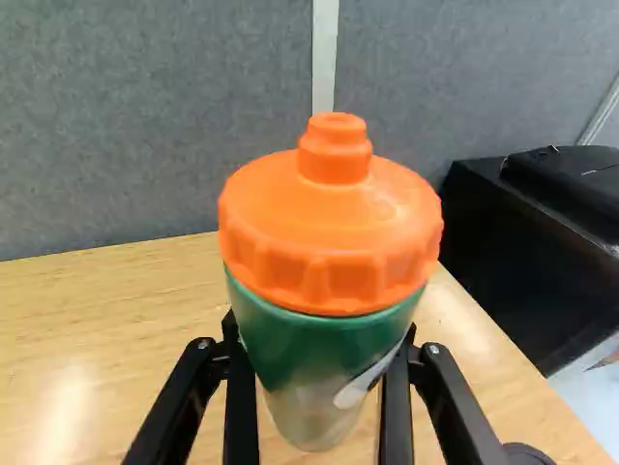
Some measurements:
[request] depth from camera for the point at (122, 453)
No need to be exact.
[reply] approximately 9 inches
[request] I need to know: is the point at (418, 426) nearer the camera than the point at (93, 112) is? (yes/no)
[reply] yes
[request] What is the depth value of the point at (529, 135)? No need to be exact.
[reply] approximately 24 inches
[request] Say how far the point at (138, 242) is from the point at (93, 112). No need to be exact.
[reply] approximately 9 inches
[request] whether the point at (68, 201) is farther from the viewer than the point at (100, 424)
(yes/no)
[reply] yes
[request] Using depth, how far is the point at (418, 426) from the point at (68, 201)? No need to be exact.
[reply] approximately 26 inches
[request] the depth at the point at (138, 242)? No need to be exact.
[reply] approximately 19 inches
